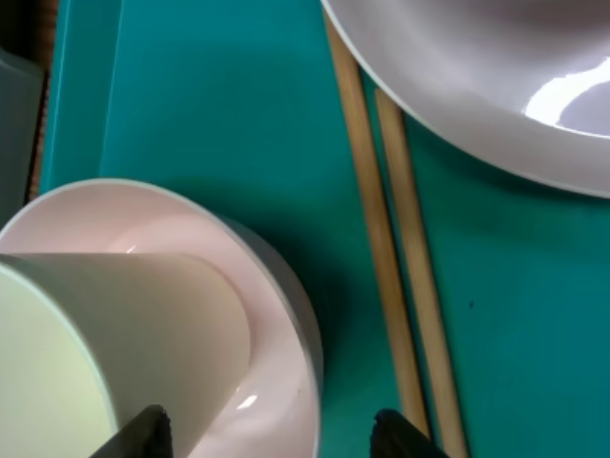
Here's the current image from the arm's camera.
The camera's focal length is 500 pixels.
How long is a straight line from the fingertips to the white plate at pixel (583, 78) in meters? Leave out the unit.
0.121
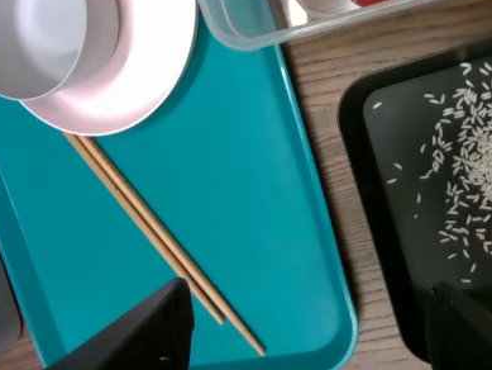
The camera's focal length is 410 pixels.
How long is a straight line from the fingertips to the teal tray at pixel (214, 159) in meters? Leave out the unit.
0.229
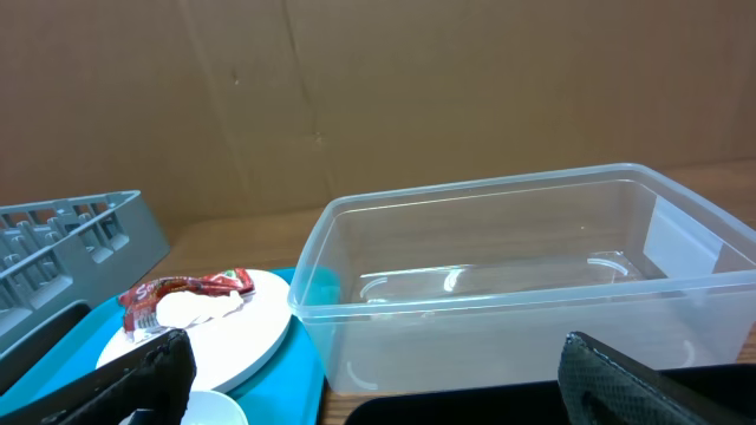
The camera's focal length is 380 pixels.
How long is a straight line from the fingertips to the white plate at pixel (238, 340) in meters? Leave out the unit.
0.321
